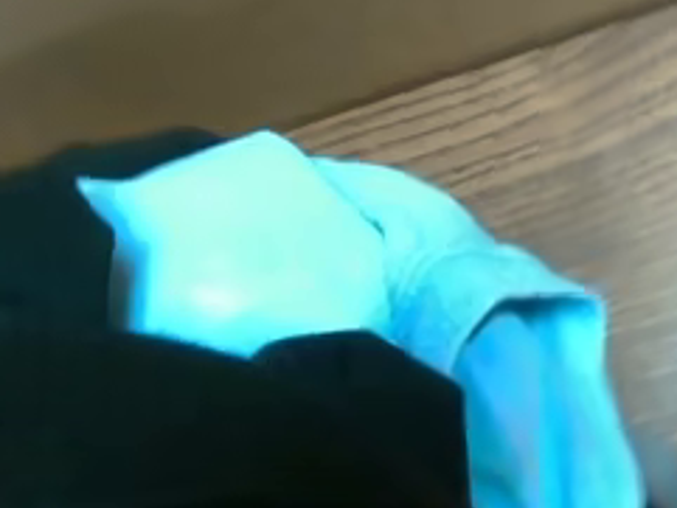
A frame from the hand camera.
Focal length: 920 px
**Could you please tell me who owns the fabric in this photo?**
Sorry, the photo can't show that.

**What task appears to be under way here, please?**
It looks like fabric items, perhaps laundry, are being handled or sorted.

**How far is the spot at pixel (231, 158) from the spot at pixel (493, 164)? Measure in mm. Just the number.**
136

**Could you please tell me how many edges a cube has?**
A cube has twelve edges.

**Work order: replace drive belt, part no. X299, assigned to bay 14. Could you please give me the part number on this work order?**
X299

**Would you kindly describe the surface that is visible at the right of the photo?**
It is a brown surface with a wood-grain pattern.

